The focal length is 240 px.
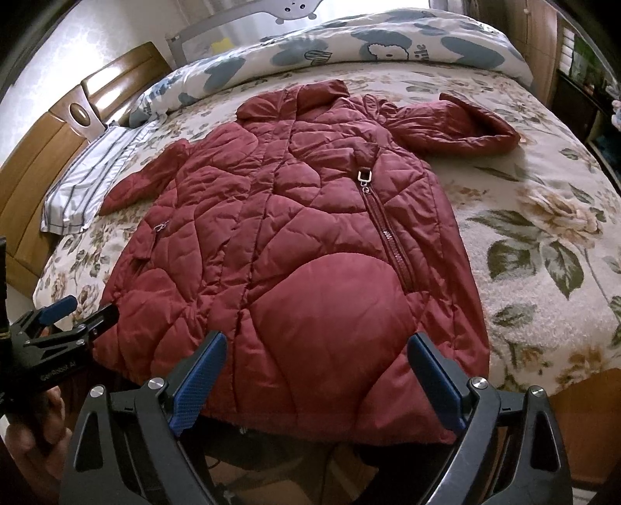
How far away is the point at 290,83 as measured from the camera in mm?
568

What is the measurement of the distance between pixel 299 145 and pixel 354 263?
0.704ft

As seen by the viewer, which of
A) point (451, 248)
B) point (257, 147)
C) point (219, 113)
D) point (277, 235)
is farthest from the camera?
point (219, 113)

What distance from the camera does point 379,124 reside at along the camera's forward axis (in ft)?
1.025

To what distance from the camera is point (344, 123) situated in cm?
32.8

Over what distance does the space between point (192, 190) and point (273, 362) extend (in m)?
0.275

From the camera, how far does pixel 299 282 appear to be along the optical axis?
0.198 m

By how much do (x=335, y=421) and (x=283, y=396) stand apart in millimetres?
44

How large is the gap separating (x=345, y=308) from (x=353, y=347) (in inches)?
1.22

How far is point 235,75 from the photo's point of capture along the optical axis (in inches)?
26.30

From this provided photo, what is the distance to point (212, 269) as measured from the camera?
228 mm

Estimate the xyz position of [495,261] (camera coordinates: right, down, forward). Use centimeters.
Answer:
(18.9, -0.5, 19.9)

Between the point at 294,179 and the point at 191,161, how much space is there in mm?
215

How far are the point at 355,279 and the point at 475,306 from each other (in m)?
0.102

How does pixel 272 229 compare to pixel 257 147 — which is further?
pixel 257 147

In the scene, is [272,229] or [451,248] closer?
[451,248]

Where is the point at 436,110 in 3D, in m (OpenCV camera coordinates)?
(0.195, -0.250, 0.287)

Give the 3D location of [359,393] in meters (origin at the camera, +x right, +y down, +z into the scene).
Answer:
(0.031, 0.091, 0.151)

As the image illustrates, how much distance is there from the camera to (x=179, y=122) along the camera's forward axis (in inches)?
25.23

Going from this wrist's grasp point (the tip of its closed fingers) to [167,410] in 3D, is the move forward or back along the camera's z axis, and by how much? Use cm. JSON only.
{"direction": "back", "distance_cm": 7.0}

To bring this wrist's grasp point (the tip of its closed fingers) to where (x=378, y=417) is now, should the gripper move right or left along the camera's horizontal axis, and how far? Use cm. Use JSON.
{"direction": "right", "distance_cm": 4.3}

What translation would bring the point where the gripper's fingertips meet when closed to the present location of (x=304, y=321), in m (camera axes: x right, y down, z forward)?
(-0.009, 0.006, 0.050)

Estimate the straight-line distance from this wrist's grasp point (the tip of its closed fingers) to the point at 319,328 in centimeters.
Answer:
4.6

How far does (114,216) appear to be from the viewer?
0.392 meters

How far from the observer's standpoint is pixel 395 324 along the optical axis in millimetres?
167

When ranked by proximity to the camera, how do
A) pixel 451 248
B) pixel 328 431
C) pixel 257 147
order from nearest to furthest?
1. pixel 328 431
2. pixel 451 248
3. pixel 257 147

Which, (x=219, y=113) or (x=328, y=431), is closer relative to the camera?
(x=328, y=431)
